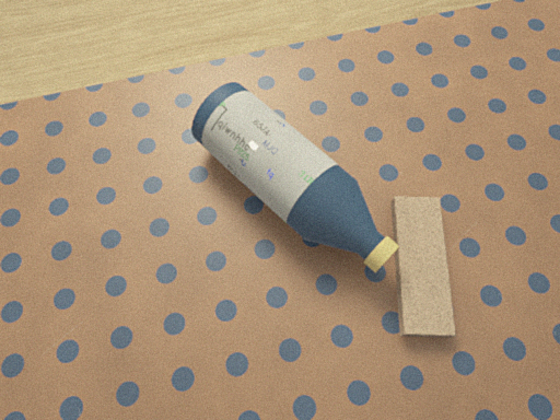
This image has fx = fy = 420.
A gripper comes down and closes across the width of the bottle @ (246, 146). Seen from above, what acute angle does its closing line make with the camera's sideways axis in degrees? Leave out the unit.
44

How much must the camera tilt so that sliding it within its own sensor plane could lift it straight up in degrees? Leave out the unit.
68

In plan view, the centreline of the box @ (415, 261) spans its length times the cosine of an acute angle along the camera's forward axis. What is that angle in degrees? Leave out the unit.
4

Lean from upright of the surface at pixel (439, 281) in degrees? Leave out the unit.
90

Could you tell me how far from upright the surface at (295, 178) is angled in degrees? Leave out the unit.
71

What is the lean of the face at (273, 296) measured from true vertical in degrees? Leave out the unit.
90

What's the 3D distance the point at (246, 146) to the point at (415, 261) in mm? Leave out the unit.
180

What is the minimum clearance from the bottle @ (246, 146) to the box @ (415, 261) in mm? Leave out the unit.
12

